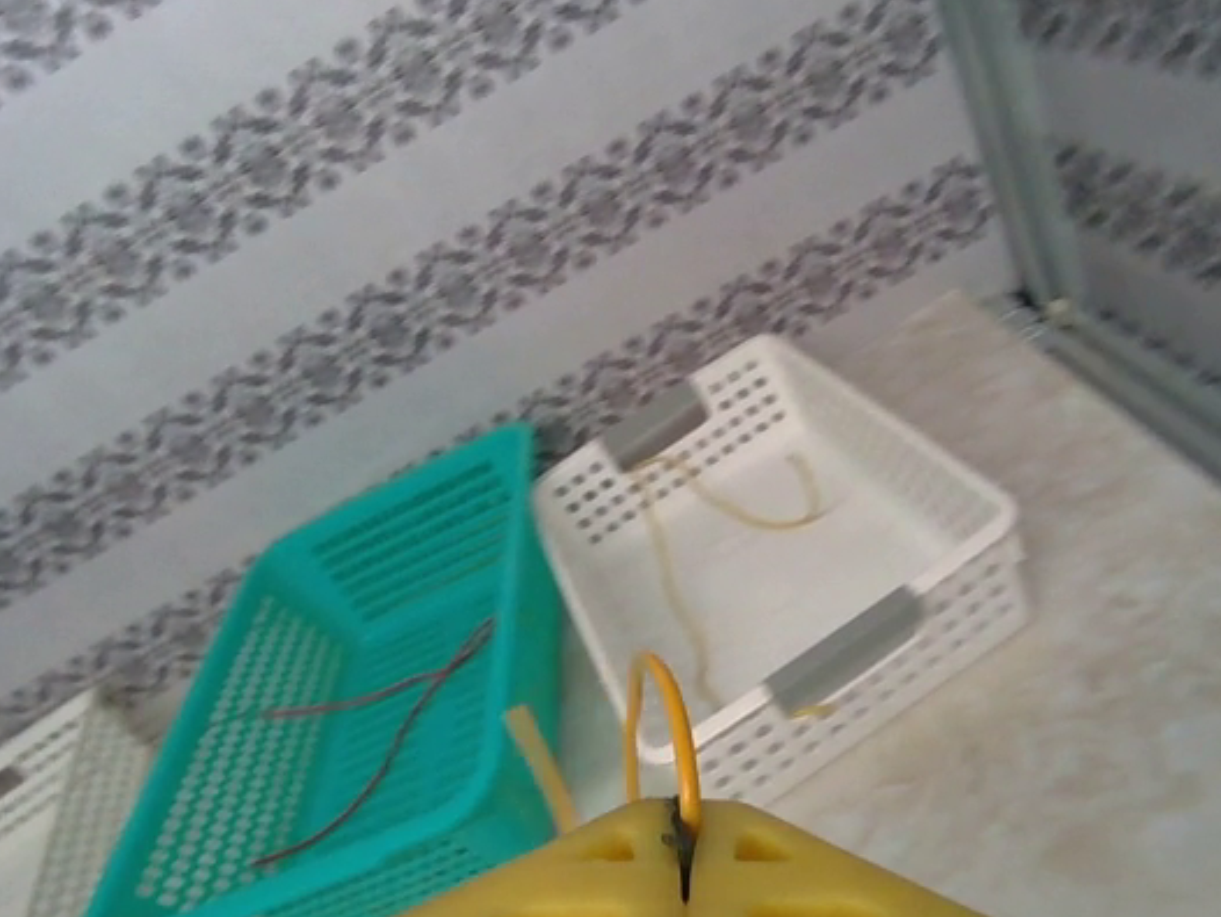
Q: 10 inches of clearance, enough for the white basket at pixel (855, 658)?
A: yes
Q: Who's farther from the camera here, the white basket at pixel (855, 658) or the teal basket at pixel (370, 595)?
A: the teal basket
